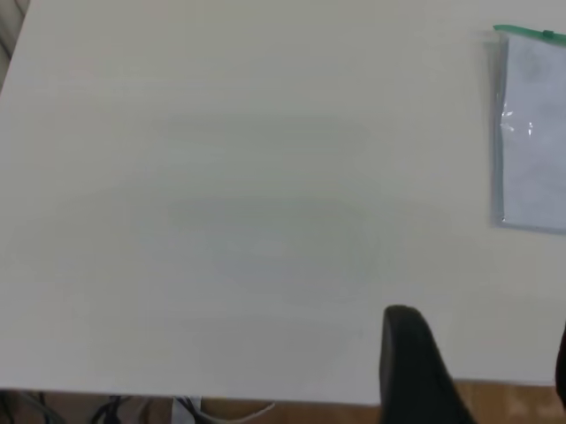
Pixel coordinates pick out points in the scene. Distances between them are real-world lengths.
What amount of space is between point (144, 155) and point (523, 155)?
38.4 cm

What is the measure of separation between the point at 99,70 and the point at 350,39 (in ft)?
0.90

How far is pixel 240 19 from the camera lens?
0.61m

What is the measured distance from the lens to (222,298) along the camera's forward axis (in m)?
0.49

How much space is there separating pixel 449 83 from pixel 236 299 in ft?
1.07

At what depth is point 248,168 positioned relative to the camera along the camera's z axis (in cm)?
54.1

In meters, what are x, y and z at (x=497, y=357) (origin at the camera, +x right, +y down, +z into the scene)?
(0.184, 0.123, 0.482)

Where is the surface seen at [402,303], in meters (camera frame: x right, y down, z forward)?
(0.104, 0.078, 0.496)

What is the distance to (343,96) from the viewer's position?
1.894ft

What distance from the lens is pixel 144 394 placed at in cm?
45.8

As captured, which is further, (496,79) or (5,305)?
(496,79)

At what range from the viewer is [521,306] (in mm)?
500

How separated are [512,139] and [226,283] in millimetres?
329

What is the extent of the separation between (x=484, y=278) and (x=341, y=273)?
0.436 ft

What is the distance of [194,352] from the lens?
0.47 meters

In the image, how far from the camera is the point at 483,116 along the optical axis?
1.887ft

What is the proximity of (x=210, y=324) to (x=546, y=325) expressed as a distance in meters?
0.30

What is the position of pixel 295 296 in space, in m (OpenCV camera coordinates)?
(0.006, 0.071, 0.494)

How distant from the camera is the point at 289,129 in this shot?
0.56 meters
